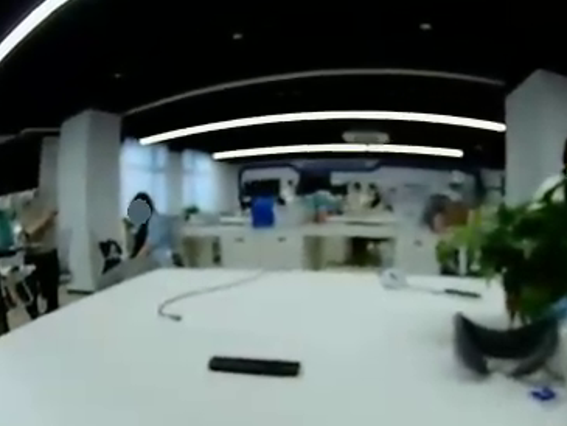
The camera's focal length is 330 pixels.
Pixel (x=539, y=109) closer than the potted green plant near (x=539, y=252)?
no
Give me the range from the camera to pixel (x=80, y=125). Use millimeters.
Around 3195 mm.
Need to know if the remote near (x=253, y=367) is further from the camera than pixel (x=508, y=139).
no
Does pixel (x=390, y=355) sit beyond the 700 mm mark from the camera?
no
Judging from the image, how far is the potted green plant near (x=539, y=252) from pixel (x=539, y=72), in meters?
Just about 2.807 m.
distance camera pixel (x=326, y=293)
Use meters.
0.892 m or so.
